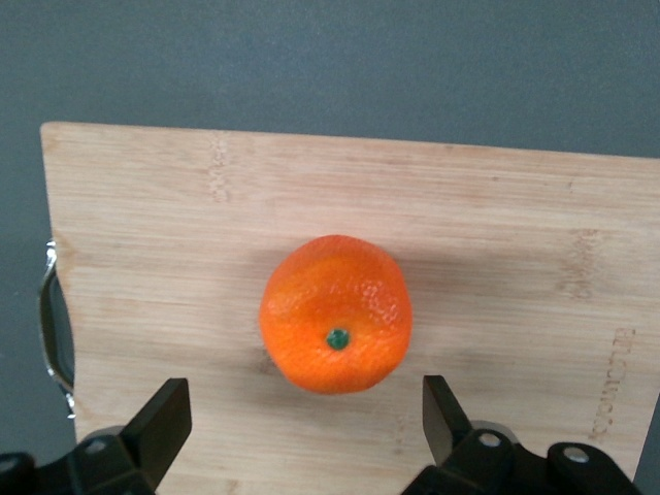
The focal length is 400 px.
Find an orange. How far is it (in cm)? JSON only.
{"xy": [335, 314], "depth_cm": 15.3}
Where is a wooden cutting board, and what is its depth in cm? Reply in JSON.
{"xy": [526, 252], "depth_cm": 19.7}
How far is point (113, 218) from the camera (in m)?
0.208
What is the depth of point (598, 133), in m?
0.195
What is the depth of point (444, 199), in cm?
19.4
